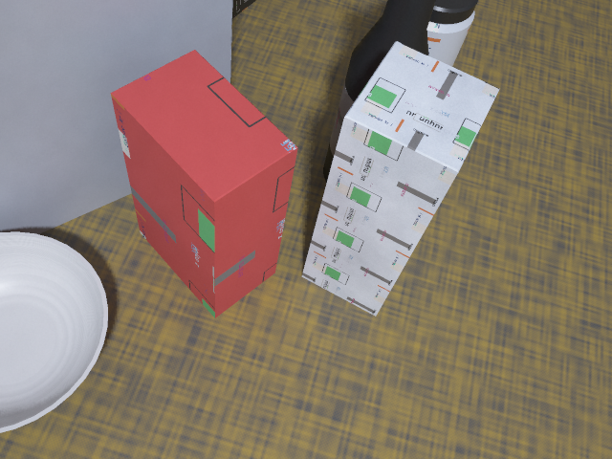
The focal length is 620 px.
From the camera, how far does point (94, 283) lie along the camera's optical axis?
1.478ft

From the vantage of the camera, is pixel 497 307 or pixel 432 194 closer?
pixel 432 194

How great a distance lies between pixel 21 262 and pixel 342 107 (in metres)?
0.273

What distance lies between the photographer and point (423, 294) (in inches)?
20.51

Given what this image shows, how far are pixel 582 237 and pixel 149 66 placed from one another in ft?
1.342

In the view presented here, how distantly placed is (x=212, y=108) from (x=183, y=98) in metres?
0.019

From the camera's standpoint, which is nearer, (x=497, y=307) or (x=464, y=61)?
(x=497, y=307)

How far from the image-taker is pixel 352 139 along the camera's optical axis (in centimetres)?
35.3

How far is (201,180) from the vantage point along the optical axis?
348 mm

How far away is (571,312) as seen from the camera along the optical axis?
53.0cm

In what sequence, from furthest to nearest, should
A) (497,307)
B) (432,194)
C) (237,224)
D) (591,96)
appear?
(591,96) > (497,307) > (237,224) > (432,194)

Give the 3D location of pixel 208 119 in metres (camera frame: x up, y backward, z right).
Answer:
(0.066, -0.370, -0.058)

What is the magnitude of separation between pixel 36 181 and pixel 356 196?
238mm

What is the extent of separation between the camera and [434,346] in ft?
1.634

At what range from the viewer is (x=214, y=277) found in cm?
42.4

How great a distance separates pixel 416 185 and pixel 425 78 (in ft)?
0.210

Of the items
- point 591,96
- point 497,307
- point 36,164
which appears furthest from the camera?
point 591,96

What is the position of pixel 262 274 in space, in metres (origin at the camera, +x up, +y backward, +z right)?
(-0.036, -0.493, -0.035)

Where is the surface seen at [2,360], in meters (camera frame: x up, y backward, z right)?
(-0.095, -0.446, -0.219)

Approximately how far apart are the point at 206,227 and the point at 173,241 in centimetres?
8.4

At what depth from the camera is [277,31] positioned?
2.163ft

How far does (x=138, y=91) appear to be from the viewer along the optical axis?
0.374 meters
